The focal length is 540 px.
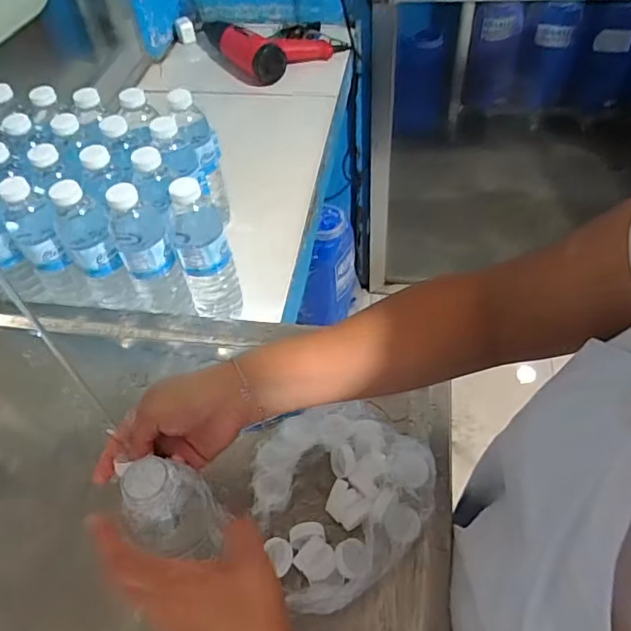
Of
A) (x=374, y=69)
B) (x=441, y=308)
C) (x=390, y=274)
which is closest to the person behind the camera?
(x=441, y=308)

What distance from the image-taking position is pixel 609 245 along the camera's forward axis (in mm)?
321

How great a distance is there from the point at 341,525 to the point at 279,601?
167mm

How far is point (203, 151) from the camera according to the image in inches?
28.14

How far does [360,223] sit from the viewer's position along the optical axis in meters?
1.564

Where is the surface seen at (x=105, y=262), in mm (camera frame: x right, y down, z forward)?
(-239, -60, 618)

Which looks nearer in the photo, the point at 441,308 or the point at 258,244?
the point at 441,308

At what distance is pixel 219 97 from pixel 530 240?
1337 millimetres

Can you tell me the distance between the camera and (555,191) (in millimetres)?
2051

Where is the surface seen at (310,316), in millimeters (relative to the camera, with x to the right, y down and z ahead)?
(-15, 3, 1573)

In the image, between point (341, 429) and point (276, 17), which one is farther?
point (276, 17)

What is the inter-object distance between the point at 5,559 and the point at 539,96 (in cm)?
214.5

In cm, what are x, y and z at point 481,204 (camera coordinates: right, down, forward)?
(62.3, -41.9, 204.6)

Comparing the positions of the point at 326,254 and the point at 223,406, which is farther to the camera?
the point at 326,254

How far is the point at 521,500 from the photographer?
0.996 ft

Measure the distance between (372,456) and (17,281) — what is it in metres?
0.475

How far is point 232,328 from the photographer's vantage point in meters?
0.643

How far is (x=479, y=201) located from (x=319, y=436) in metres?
1.730

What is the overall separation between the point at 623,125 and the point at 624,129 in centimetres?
1.8

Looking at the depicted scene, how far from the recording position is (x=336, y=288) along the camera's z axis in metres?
1.559

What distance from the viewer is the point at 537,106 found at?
6.730 ft

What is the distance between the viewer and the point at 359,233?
157.8cm

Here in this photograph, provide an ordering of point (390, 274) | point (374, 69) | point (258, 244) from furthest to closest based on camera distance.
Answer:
point (390, 274), point (374, 69), point (258, 244)
